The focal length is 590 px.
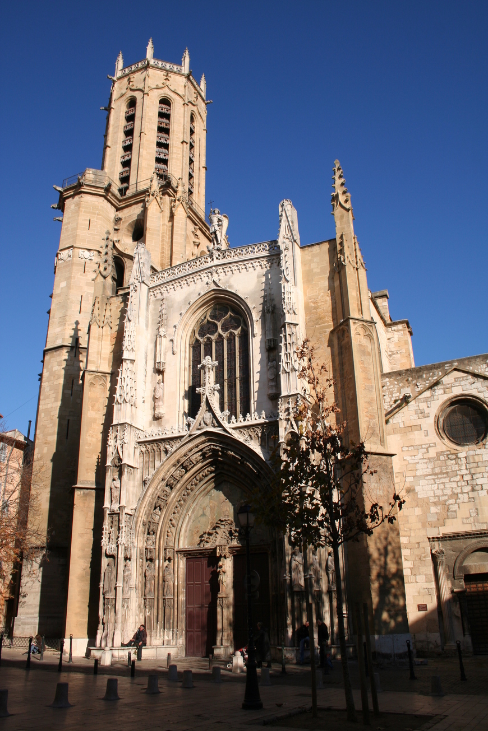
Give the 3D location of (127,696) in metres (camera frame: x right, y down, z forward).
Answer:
(-2.02, 5.75, 10.19)

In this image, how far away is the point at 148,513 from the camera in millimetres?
18906

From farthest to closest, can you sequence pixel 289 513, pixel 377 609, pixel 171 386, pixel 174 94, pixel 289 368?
pixel 174 94 > pixel 171 386 > pixel 289 368 > pixel 377 609 > pixel 289 513

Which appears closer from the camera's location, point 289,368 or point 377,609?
point 377,609

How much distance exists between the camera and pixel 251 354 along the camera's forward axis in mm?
20016

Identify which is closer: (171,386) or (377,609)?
(377,609)

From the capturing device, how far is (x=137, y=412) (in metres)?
20.6

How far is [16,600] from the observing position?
22.2 metres

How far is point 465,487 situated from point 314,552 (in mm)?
4958

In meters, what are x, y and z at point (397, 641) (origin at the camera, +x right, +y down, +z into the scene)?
(3.85, 6.93, 14.75)

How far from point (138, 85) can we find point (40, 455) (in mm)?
25463

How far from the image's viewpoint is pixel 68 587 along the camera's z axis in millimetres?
19203

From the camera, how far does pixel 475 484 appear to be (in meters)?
16.6

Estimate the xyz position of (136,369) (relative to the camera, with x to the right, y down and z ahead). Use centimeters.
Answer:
(-389, 14, 2127)

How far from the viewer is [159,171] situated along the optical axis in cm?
3334

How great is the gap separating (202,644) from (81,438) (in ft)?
26.9

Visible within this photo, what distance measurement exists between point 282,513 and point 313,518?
505 millimetres

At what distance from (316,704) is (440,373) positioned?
12320 mm

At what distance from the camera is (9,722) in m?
7.66

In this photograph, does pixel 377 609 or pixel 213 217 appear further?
pixel 213 217

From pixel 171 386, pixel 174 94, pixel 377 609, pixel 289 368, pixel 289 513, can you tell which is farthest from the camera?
pixel 174 94

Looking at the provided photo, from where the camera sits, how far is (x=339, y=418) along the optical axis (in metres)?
17.7

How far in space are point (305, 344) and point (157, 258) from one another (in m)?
13.8
